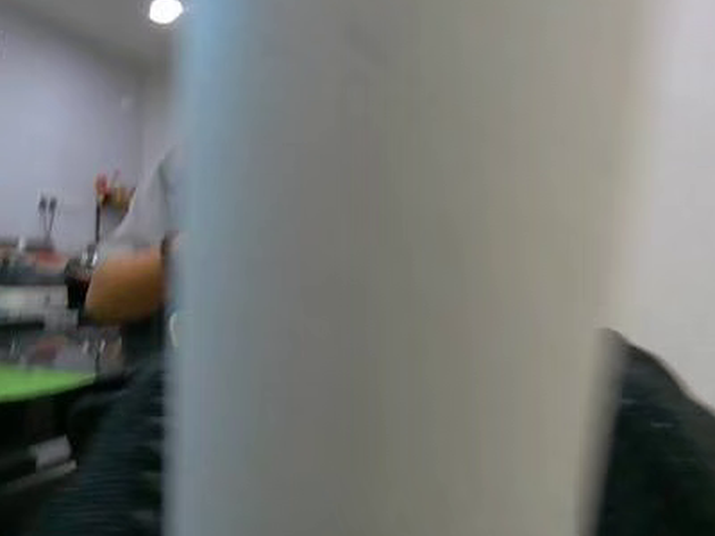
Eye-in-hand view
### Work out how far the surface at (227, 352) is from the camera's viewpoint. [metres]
roughly 0.074 metres

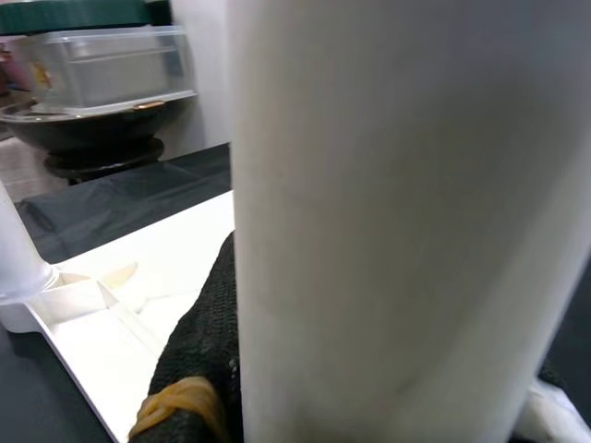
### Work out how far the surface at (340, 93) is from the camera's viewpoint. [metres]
roughly 0.046 metres

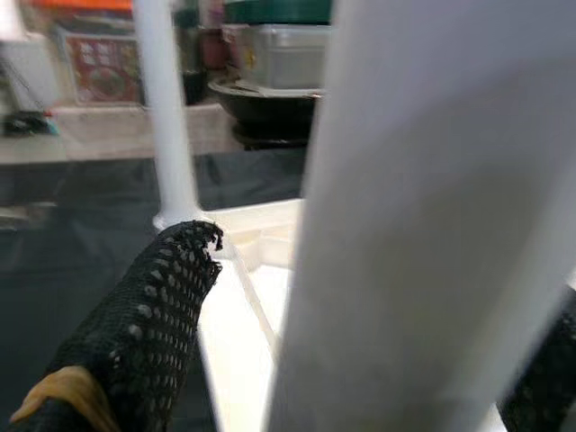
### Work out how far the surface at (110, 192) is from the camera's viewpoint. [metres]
roughly 0.525 metres

